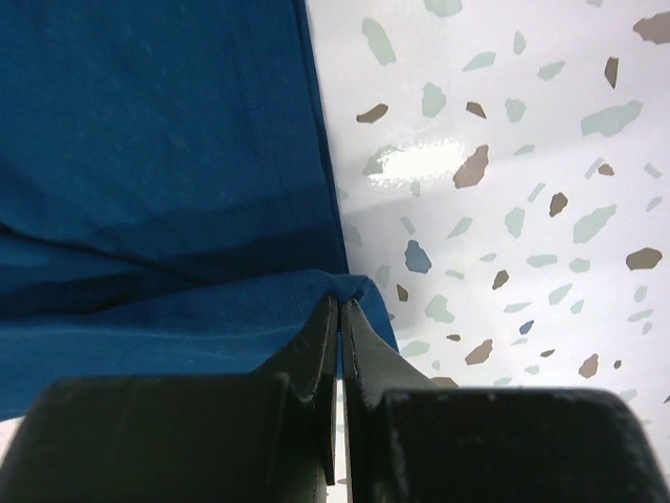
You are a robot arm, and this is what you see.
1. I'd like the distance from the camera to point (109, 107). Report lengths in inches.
6.8 in
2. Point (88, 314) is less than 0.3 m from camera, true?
yep
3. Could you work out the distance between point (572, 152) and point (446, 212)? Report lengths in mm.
63 mm
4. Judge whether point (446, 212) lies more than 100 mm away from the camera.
yep
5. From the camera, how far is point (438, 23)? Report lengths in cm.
16.1 cm
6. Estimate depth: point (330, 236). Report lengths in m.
0.206 m
